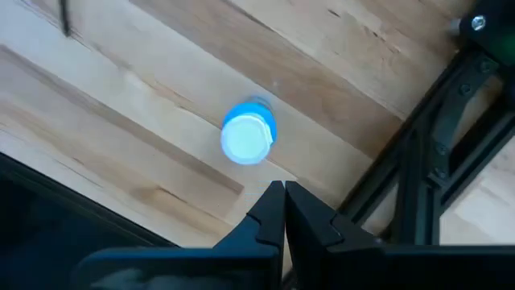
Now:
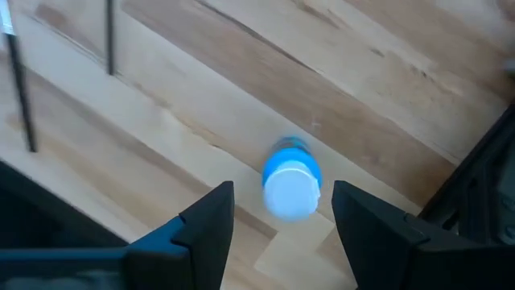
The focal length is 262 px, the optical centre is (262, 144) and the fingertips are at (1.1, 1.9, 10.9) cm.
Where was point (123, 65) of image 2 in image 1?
[79, 25]
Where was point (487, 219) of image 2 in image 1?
[421, 163]
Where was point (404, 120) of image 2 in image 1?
[357, 78]
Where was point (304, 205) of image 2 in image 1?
[257, 146]
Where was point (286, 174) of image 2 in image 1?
[241, 121]
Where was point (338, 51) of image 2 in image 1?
[297, 12]
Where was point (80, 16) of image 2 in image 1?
out of view
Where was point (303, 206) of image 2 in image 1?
[256, 147]
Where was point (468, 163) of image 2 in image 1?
[412, 117]
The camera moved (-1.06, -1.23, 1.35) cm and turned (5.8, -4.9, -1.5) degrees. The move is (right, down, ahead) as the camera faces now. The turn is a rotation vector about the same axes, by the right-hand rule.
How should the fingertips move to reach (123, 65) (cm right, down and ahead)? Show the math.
Match in image 1: (79, 25)
Lens distortion: small
Corrected for the turn = (79, 25) rotated by (-5.8, 4.9, 1.5) degrees = (119, 57)
Disparity in y = 57 - 65 = -8 px, too small to triangulate
Estimated depth ~ 22.3 cm
Right of the camera ~ -12.0 cm
Down from the camera ~ -6.8 cm
Offset = (right, down, depth) - fingertips = (-12.0, -6.8, 22.3) - (1.1, 1.9, 10.9) = (-13.1, -8.7, 11.4) cm
Would the fingertips close on that exact spot? no
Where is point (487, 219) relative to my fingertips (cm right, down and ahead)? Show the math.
Match in image 1: (421, 163)
Lens distortion: small
Corrected for the turn = (421, 163) rotated by (-5.8, 4.9, 1.5) degrees = (455, 197)
Disparity in x = 455 - 487 = -32 px
Pixels from centre = 455 - 262 = 193 px
Depth = (focal length * move right - pixels from centre * move ahead) / disparity = (262 * (-1.06) - 193 * 1.35) / (-32) = (-277.72 - 260.55) / (-32) = -538.27 / (-32) = 16.8 cm
Right of the camera ~ 14.6 cm
Down from the camera ~ 4.9 cm
Offset = (right, down, depth) - fingertips = (14.6, 4.9, 16.8) - (1.1, 1.9, 10.9) = (13.5, 3.0, 5.9) cm
Would the fingertips close on that exact spot? no
